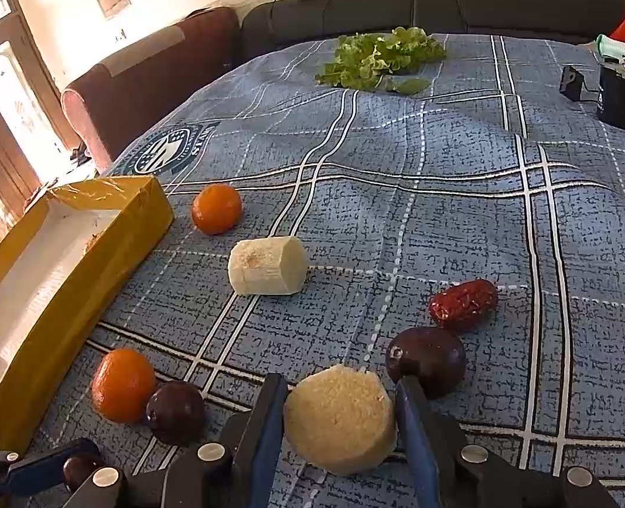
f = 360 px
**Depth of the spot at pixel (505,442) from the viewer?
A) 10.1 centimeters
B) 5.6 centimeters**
A

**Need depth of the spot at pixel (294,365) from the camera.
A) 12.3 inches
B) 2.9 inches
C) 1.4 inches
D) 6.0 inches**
D

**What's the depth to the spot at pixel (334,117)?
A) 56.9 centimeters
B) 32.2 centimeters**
B

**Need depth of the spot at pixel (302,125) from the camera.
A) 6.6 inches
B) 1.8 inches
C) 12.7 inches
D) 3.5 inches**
C

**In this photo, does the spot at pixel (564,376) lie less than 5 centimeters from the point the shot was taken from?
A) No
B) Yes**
A

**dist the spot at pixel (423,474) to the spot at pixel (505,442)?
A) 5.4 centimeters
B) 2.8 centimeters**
A

